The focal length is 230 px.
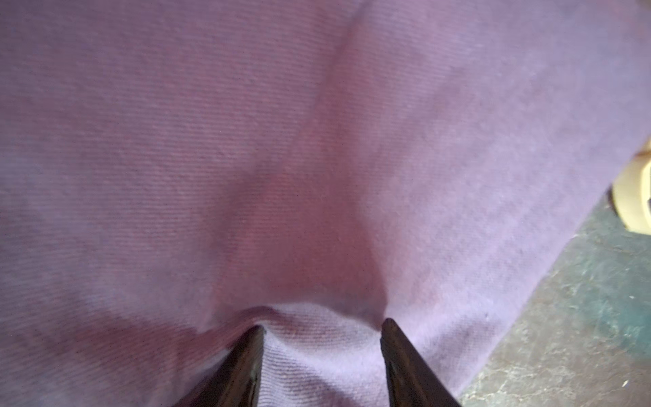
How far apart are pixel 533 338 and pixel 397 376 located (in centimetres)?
16.1

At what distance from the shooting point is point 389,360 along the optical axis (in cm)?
8.3

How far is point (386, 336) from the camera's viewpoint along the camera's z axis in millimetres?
87

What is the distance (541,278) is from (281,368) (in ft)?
0.58

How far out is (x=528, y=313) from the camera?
159mm

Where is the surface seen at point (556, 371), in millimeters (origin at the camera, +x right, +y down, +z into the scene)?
(188, 127, 183)

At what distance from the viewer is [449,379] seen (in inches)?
5.61

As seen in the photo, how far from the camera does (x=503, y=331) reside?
0.497 feet

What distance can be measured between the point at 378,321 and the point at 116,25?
0.491 ft

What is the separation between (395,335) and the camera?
0.268 feet

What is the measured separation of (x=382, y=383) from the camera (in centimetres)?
12.6

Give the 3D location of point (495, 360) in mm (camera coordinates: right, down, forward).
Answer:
(119, 102, 158)

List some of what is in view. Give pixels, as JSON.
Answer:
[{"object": "cloth", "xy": [317, 141]}]

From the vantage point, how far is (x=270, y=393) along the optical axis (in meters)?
0.11
